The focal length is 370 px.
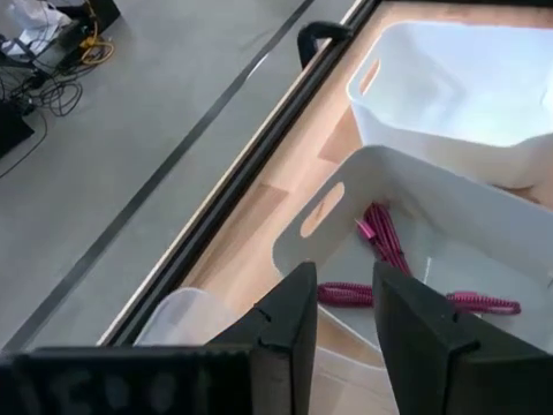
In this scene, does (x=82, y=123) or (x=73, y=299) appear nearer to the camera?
(x=73, y=299)

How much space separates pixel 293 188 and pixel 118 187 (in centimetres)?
150.5

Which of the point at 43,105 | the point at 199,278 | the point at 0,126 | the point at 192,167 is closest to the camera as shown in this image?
the point at 199,278

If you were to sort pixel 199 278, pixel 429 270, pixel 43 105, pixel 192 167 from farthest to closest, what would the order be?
pixel 43 105 > pixel 192 167 > pixel 199 278 > pixel 429 270

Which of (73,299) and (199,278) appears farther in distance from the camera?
(73,299)

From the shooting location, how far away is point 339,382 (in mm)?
284

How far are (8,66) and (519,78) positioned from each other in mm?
2896

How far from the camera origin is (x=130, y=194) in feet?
5.527

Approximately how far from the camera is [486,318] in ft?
0.907

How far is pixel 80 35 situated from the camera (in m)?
2.518

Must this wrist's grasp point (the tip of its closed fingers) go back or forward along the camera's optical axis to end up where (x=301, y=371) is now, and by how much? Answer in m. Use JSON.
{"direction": "back", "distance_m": 0.034}

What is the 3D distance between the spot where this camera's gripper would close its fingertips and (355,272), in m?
0.230

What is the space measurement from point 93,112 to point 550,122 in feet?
7.367

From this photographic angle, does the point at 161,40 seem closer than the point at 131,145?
No

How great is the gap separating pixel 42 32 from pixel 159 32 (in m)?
0.717

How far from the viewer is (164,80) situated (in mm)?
2174

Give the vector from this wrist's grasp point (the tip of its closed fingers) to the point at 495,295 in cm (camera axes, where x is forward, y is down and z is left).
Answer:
(17.7, 5.1, -15.7)

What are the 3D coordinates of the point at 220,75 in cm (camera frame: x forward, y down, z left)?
(206.3, -71.5, 29.8)

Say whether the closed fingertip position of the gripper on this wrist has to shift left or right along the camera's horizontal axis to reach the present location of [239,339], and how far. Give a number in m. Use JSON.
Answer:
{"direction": "left", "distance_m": 0.026}

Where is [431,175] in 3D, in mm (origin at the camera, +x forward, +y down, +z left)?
(292, -26, -125)

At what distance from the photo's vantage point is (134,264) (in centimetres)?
144.6

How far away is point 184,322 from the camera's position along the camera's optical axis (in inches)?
13.92

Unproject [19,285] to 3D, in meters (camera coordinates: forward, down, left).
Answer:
(1.553, 0.307, 1.010)

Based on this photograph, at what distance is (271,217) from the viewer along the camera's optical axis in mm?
398

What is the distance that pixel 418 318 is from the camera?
0.068m

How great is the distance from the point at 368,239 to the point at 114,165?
1729 millimetres

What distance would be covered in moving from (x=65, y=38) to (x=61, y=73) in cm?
21.5
